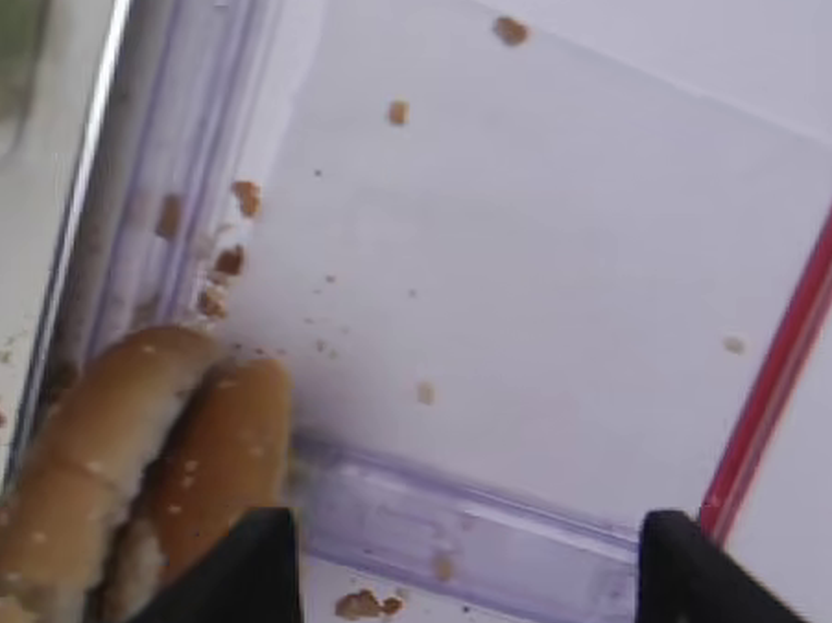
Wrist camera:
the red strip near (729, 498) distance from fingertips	155mm
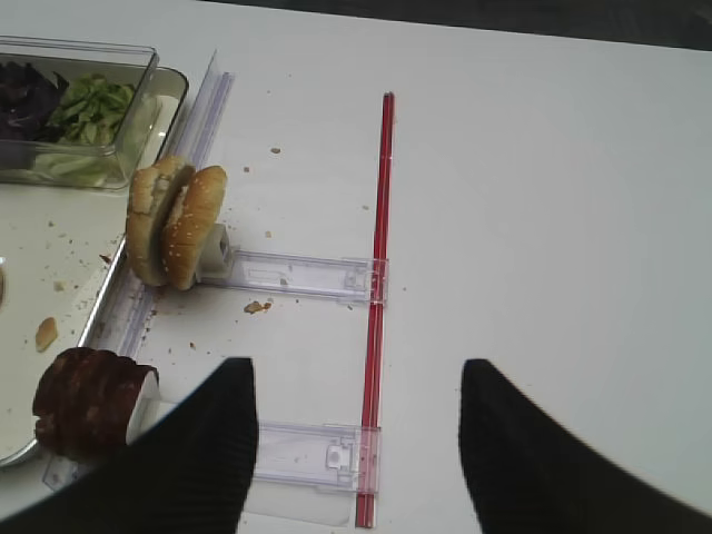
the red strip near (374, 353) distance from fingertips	260mm
